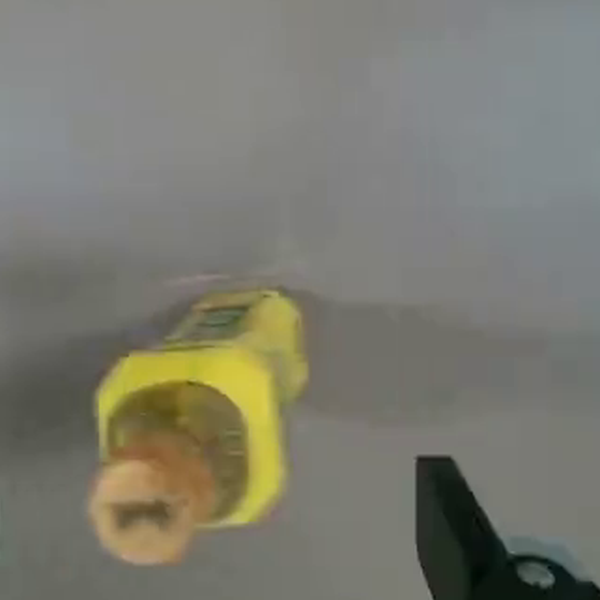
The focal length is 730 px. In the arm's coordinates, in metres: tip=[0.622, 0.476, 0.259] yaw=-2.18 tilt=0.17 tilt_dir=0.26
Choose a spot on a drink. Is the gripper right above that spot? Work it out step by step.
Drink: pixel (202, 414)
Spot straight below the gripper: (257, 380)
Offset right in the image ~ -0.014 m
Offset up in the image ~ -0.008 m
Image right, in the arm's axes = (cos(yaw), sin(yaw)) = (cos(-2.18), sin(-2.18)) = (-0.572, -0.820)
Image up, in the arm's axes = (-sin(yaw), cos(yaw)) = (0.820, -0.572)
Move = offset right * image right + offset up * image up = -0.014 * (-0.572, -0.820) + (-0.008) * (0.820, -0.572) = (0.001, 0.016) m
Goal = tip + move = (0.622, 0.476) + (0.001, 0.016) = (0.623, 0.492) m
Distance to move = sqrt(0.001**2 + 0.016**2) = 0.016 m
Lined up (within 0.02 m)? 0.016 < 0.02, so yes
